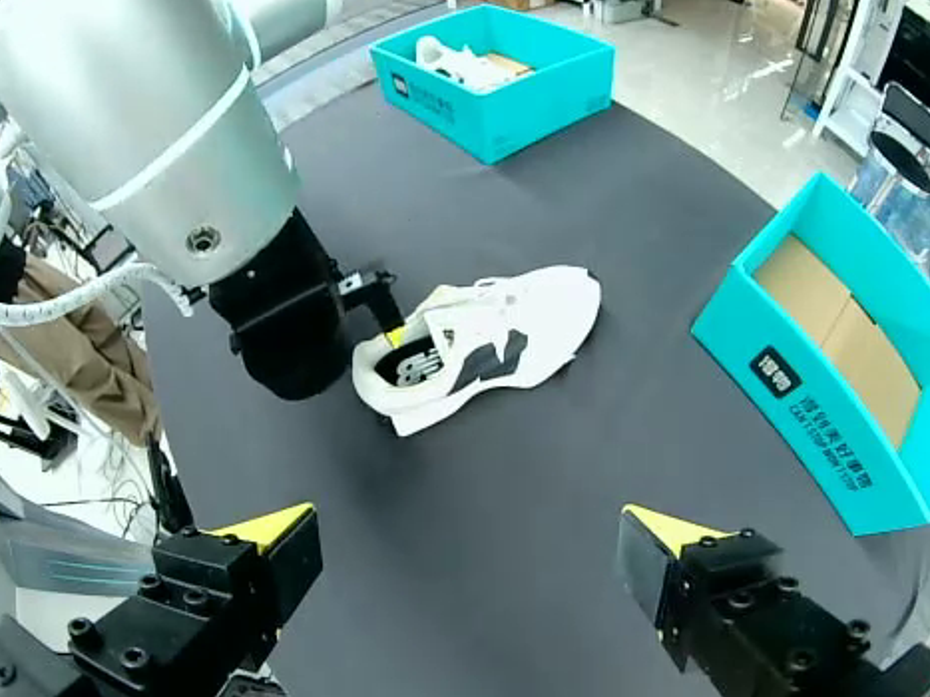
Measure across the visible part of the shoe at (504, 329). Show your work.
Physical size ≈ 28.3 cm
Opposite edges: (355, 388), (600, 292)
Apparent size = √((600 − 355)² + (388 − 292)²) = 263 px
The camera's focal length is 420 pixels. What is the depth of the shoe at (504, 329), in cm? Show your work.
Depth = focal length × physical size / apparent size = 420 × 28.3 / 263 = 45.2 cm
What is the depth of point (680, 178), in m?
0.57
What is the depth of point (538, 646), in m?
0.35
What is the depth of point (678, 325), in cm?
47.2
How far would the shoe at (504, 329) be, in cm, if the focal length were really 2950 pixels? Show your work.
Depth = focal length × physical size / apparent size = 2950 × 28.3 / 263 = 317.4 cm
